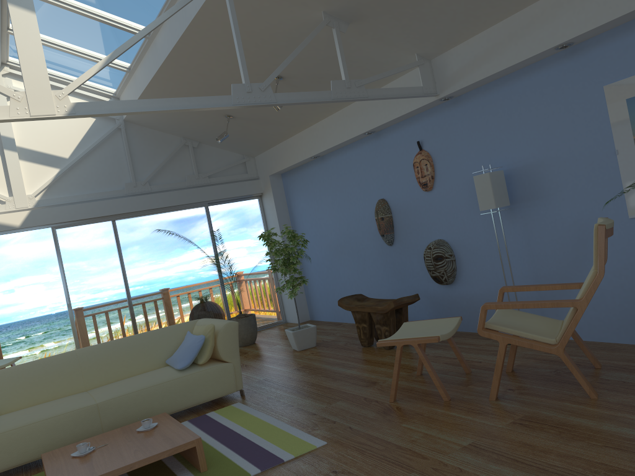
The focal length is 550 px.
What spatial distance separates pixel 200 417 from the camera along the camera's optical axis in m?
4.27

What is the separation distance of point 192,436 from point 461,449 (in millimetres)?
1533

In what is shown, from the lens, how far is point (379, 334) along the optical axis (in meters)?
5.38

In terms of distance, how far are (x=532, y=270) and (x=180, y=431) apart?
10.0 feet

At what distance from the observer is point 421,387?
397cm

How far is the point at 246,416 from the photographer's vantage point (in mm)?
4044

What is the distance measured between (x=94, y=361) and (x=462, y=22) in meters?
4.11

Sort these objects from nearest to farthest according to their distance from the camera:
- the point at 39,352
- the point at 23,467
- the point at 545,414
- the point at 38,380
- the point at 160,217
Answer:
1. the point at 545,414
2. the point at 23,467
3. the point at 38,380
4. the point at 160,217
5. the point at 39,352

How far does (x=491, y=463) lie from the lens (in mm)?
2617

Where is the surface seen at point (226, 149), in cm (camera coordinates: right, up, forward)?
(-134, 131, 808)

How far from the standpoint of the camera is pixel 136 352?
4860 millimetres

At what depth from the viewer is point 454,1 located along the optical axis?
4041mm

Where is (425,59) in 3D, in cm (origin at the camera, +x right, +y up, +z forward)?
(96, 158, 486)

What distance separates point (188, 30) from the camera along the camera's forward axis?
4913 millimetres

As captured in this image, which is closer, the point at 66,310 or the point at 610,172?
the point at 610,172

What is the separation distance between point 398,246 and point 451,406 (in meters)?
2.78

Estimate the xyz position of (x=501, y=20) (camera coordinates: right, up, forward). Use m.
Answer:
(1.40, 1.66, 4.20)

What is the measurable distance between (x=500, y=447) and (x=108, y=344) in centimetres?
347

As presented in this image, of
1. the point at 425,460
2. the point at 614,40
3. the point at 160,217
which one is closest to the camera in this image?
the point at 425,460

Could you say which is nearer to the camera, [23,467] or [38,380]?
[23,467]

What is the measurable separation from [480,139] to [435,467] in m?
3.05

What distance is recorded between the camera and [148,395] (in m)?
4.23

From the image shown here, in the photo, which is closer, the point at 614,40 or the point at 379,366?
the point at 614,40
